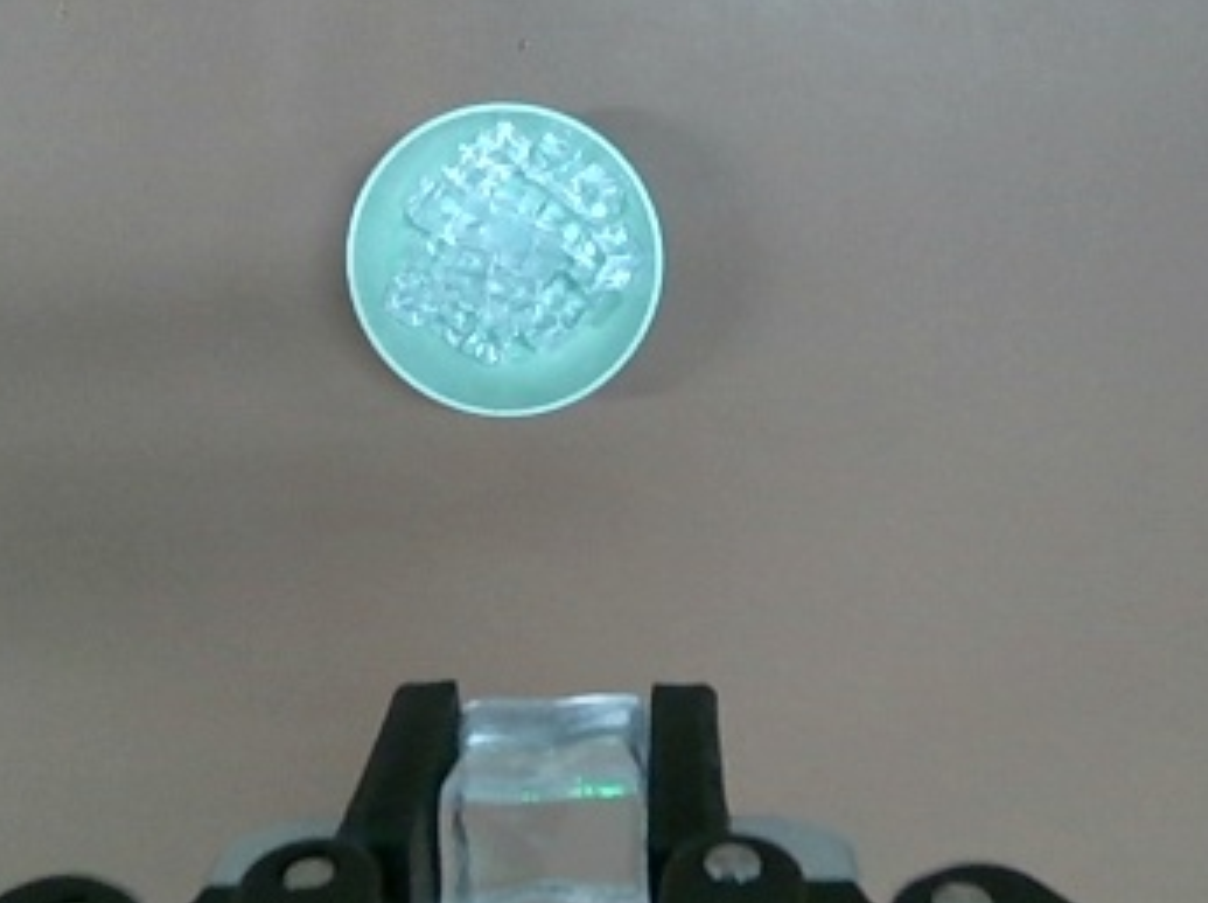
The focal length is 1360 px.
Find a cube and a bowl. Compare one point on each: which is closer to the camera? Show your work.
Cube: pixel (540, 831), depth ≈ 15.1 cm
Bowl: pixel (505, 260), depth ≈ 60.3 cm
Compare the depths: 15.1 < 60.3
Answer: cube
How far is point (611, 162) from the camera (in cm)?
58.2
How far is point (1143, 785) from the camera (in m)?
0.661
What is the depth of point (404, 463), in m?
0.639
